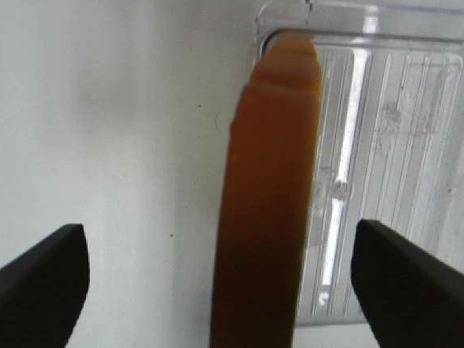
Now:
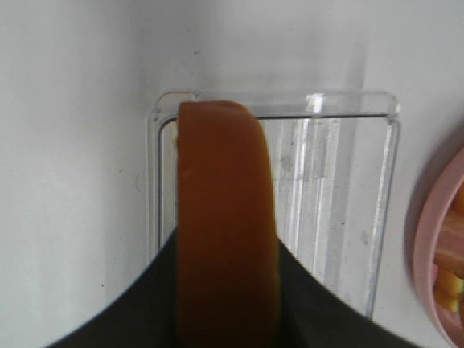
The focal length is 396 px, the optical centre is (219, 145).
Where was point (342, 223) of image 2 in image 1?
[449, 191]
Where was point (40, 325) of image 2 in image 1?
[103, 272]
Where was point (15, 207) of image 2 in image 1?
[84, 139]
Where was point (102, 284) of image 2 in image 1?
[171, 234]
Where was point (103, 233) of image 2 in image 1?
[176, 177]
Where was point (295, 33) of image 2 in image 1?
out of view
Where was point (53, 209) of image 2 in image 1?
[124, 144]
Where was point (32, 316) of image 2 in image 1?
[95, 262]
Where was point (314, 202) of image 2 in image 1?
[419, 163]
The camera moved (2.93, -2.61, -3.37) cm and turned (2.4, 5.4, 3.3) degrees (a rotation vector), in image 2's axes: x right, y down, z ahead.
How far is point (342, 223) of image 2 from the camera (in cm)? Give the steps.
Match in image 1: (449, 191)
Lens distortion: small
Corrected for the turn = (449, 191) rotated by (-2.4, -5.4, -3.3) degrees = (405, 194)
Disparity in x = 405 − 342 = 63 px
Pixels from centre = 405 − 219 = 186 px
Depth = (focal length × move right − pixels from centre × move ahead) ÷ disparity = (396 × 2.93 − 186 × (-3.37)) ÷ 63 = (1160.28 − (-626.82)) ÷ 63 = 1787.1 ÷ 63 = 28.4 cm
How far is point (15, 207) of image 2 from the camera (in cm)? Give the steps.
Match in image 1: (84, 139)
Lens distortion: small
Corrected for the turn = (84, 139) rotated by (-2.4, -5.4, -3.3) degrees = (41, 165)
Disparity in y = 165 − 207 = -42 px
Pixels from centre = 165 − 145 = 20 px
Depth = (focal length × move down − pixels from centre × move ahead) ÷ disparity = (396 × (-2.61) − 20 × (-3.37)) ÷ (-42) = (-1033.56 − (-67.4)) ÷ (-42) = -966.16 ÷ (-42) = 23.0 cm
